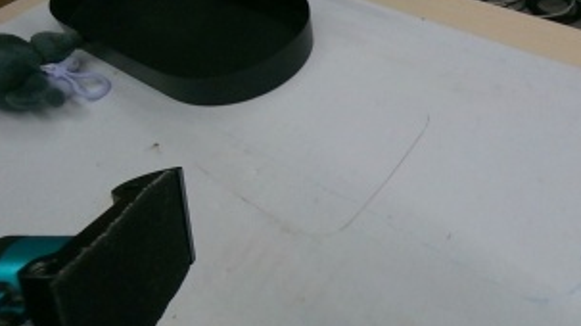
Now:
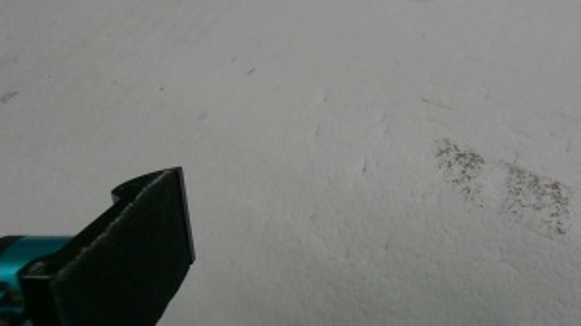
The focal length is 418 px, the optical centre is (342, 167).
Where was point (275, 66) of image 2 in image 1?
out of view
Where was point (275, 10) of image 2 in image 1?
[389, 278]
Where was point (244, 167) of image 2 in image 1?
out of view
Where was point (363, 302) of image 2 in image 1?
out of view
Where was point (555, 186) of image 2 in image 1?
out of view
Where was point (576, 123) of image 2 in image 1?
out of view
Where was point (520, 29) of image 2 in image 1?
out of view
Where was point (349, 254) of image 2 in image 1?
out of view
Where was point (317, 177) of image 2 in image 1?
out of view
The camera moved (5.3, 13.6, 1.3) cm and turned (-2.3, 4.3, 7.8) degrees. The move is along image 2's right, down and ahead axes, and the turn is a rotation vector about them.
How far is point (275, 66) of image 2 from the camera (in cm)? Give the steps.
Same point in image 1: out of view, so can't triangulate
Depth by eye ≈ 20.2 cm
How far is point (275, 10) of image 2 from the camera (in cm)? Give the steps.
Same point in image 1: (389, 278)
Lens distortion: small
Without the rotation = (389, 278) rotated by (2.3, -4.3, -7.8) degrees = (370, 254)
Parallax in y = 254 - 10 = 244 px
Pixels from centre = 254 - 167 = 87 px
Depth = (focal length · move down - pixels from centre · move ahead) / parallax = (418 · 13.6 - 87 · 1.3) / 244 = (5684.8 - 113.1) / 244 = 5571.7 / 244 = 22.8 cm
